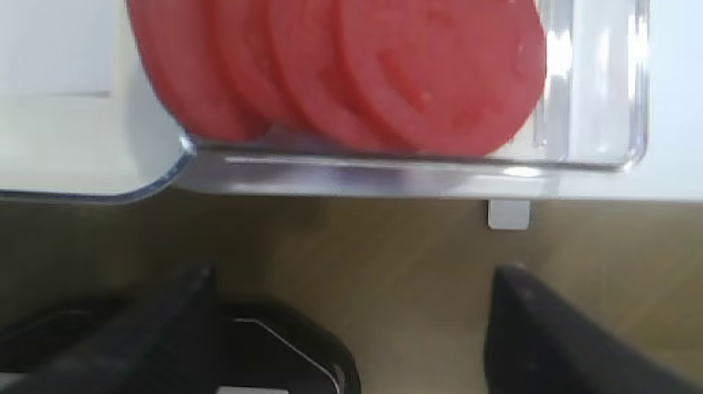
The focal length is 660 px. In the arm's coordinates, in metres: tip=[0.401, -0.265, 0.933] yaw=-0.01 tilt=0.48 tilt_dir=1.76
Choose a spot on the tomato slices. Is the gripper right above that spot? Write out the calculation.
Tomato slices: at (347, 23)
Where the gripper would land: (411, 249)
Offset right in the picture ≈ -0.009 m
Offset up in the picture ≈ 0.075 m
Picture right, in the arm's axes = (cos(yaw), sin(yaw)) = (cos(-0.01), sin(-0.01)) = (1.000, -0.010)
Picture up, in the arm's axes = (-sin(yaw), cos(yaw)) = (0.010, 1.000)
Move = offset right × picture right + offset up × picture up = -0.009 × (1.000, -0.010) + 0.075 × (0.010, 1.000) = (-0.008, 0.075) m
New position = tip + move = (0.401, -0.265) + (-0.008, 0.075) = (0.393, -0.190) m
Length of the move = √((-0.008)² + 0.075²) = 0.075 m
Lined up (within 0.02 m)? 0.075 ≥ 0.02, so no
